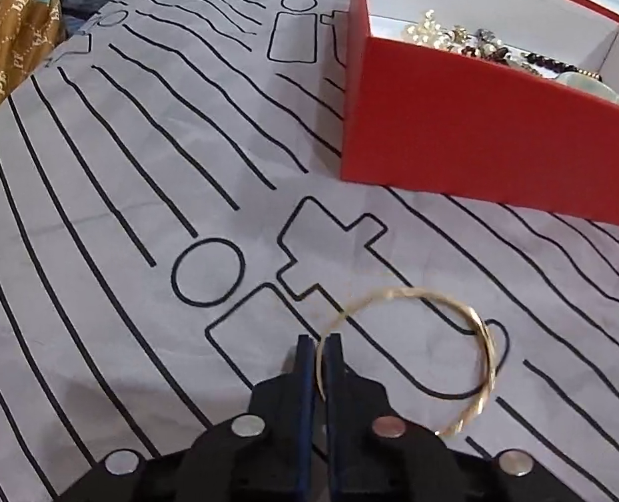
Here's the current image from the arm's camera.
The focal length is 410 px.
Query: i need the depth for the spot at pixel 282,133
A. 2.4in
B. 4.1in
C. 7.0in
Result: C
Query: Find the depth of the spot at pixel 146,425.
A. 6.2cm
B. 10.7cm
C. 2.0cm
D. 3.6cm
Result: B
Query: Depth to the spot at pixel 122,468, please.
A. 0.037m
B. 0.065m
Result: B
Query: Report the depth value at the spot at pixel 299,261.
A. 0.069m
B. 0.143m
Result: B
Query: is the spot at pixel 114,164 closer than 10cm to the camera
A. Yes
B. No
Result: B
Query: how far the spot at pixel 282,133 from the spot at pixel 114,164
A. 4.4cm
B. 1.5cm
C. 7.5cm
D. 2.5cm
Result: C
